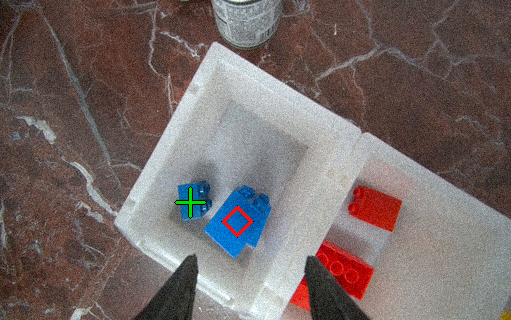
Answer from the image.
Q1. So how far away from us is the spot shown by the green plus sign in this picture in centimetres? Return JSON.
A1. {"estimate_cm": 17.1}

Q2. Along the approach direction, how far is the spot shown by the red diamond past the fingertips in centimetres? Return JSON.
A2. {"estimate_cm": 4.3}

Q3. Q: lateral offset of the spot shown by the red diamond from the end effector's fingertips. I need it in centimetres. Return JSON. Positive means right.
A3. {"right_cm": -0.7}

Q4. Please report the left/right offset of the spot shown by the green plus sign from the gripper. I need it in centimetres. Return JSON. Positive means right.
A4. {"right_cm": -5.4}

